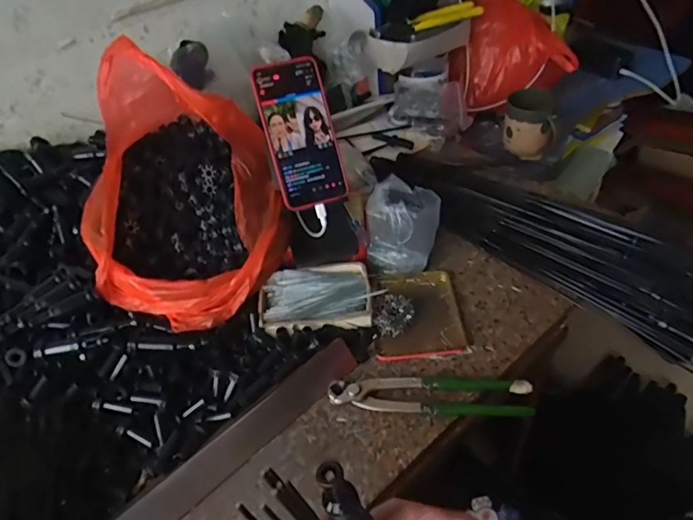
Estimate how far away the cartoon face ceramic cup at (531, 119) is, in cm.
82.3
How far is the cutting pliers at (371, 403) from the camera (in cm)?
46.9
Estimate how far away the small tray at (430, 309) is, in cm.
55.4
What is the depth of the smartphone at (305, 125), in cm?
53.9
